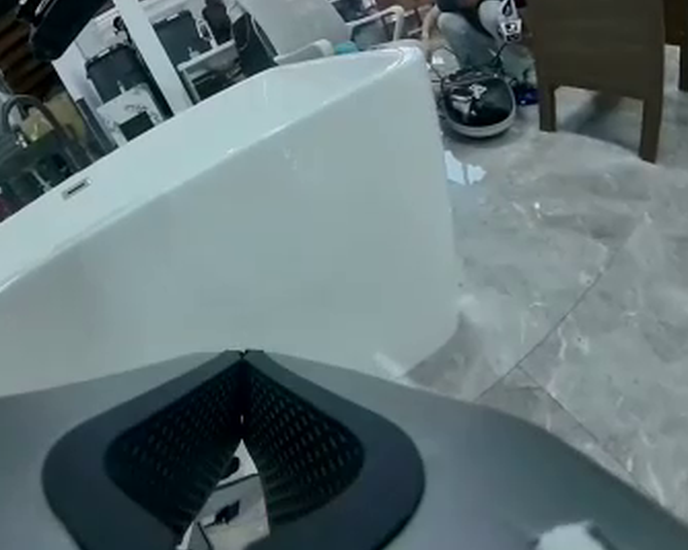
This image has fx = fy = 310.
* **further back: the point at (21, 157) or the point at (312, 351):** the point at (21, 157)
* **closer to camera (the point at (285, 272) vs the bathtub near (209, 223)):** the bathtub near (209, 223)
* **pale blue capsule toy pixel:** not in the image
